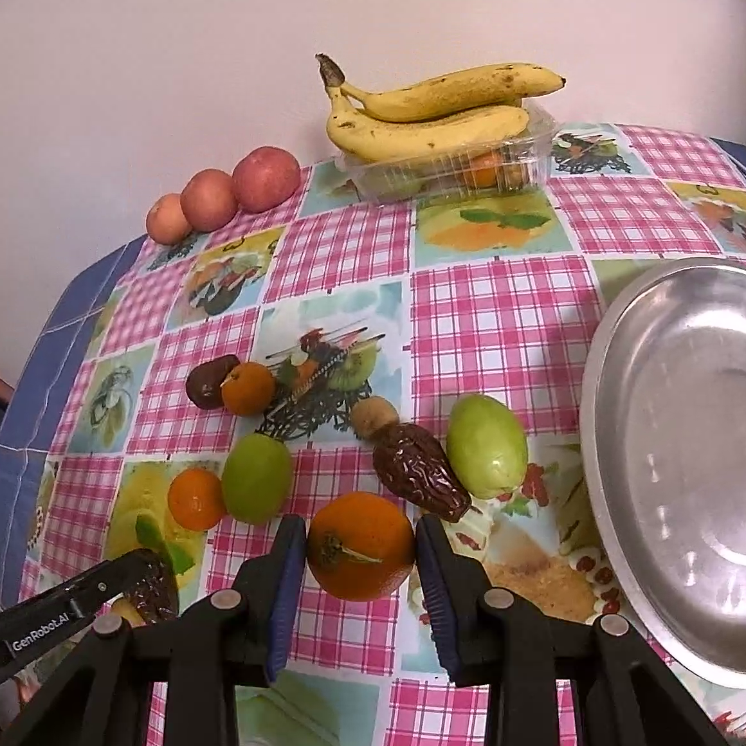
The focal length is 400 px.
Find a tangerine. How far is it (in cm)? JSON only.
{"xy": [359, 537], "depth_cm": 10.7}
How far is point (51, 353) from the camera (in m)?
0.481
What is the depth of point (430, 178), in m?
0.269
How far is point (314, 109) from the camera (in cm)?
34.7
